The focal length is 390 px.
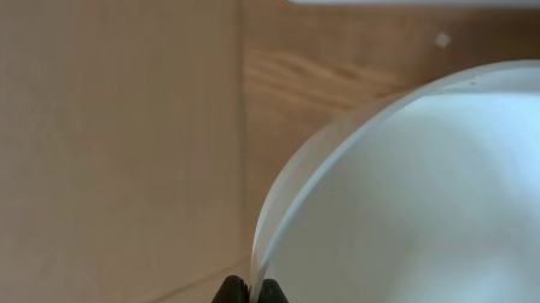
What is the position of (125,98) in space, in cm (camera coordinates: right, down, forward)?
(-11.2, -4.1, 29.9)

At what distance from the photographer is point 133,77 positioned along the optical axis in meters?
0.30

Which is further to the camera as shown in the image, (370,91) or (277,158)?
(277,158)

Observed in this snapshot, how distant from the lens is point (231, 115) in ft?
1.22

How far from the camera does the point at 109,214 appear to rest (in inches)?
12.55

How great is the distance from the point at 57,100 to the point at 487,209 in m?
0.26

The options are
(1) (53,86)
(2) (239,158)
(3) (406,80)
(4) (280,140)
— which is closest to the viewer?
(3) (406,80)

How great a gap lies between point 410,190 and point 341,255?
3.1 cm

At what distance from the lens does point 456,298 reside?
0.14m

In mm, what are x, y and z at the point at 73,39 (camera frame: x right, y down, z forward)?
(-135, -77, 262)

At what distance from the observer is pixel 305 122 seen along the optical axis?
0.32 metres

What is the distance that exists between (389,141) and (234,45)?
255 millimetres

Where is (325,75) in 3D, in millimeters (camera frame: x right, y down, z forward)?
(40, -55, 289)

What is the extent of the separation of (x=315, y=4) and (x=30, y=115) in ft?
0.69

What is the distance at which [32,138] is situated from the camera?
263 millimetres

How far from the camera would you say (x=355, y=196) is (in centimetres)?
12.4

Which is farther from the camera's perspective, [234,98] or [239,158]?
[239,158]

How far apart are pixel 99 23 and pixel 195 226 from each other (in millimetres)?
205

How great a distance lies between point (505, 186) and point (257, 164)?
266 mm

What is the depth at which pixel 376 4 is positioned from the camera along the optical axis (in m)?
0.24

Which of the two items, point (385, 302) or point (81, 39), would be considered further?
point (81, 39)

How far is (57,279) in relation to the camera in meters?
0.30

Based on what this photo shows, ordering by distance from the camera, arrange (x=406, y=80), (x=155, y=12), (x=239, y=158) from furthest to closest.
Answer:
1. (x=239, y=158)
2. (x=155, y=12)
3. (x=406, y=80)
